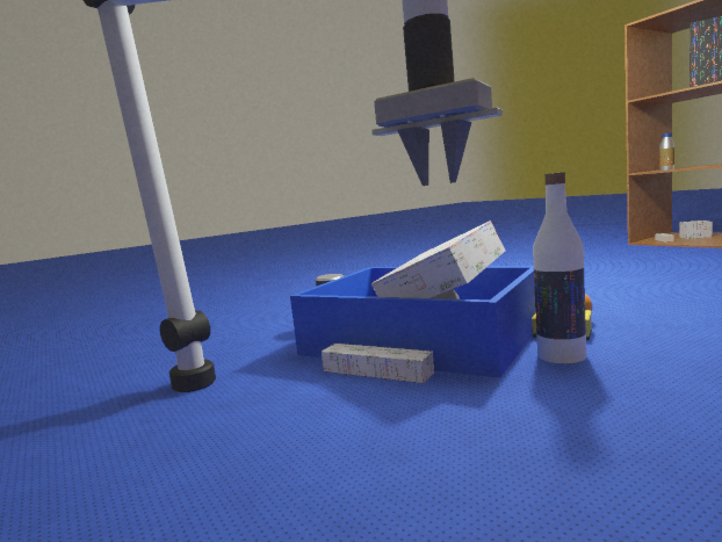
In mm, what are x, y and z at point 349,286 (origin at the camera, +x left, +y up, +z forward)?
(25, -34, 1106)

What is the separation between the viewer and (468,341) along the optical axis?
2.536 ft

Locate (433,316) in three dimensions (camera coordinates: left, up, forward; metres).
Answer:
(-0.118, -0.073, 0.796)

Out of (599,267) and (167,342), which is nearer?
(167,342)

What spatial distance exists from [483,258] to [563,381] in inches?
9.62

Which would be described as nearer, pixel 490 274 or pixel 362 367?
pixel 362 367

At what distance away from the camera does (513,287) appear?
824mm

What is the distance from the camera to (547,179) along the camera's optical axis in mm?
771

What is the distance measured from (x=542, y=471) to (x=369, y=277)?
718 millimetres

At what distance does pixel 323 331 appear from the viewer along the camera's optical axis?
36.32 inches

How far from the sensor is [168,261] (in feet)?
2.68

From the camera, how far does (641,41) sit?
179.7 cm

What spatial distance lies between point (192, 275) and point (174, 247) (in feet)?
5.05

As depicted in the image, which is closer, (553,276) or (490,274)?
(553,276)

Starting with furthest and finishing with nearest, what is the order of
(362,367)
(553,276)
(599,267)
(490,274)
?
(599,267) → (490,274) → (362,367) → (553,276)

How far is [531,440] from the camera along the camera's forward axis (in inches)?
22.44

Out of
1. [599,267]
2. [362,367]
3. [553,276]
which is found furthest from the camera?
[599,267]

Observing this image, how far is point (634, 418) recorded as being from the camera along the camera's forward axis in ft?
1.95

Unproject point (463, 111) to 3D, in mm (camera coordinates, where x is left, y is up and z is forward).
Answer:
(-97, 150, 466)

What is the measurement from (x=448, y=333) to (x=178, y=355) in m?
0.46

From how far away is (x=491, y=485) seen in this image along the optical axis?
1.620 feet

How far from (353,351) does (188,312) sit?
0.29 m

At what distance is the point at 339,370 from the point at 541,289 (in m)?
0.36
